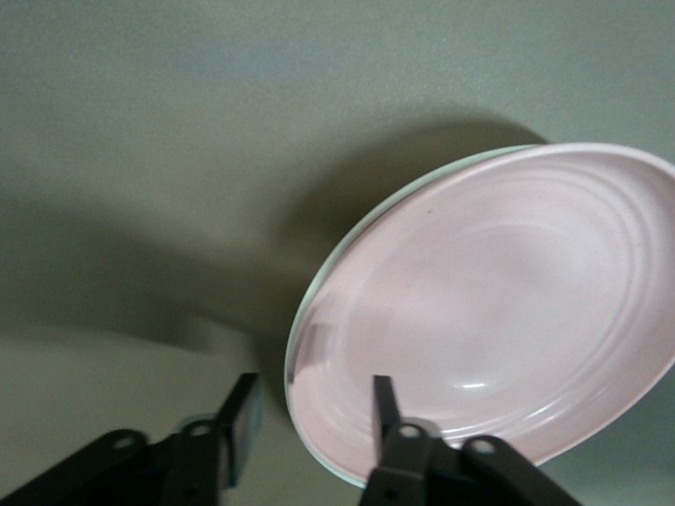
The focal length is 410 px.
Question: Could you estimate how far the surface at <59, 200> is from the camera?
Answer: ~149 mm

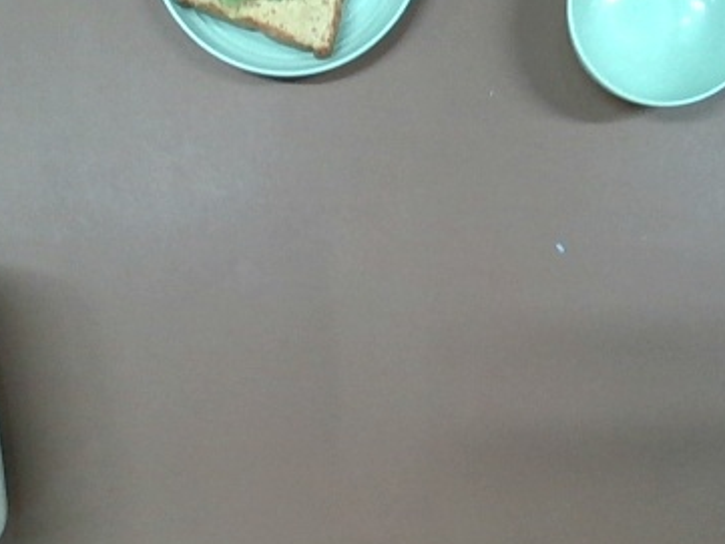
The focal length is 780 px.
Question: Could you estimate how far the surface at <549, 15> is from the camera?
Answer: ~589 mm

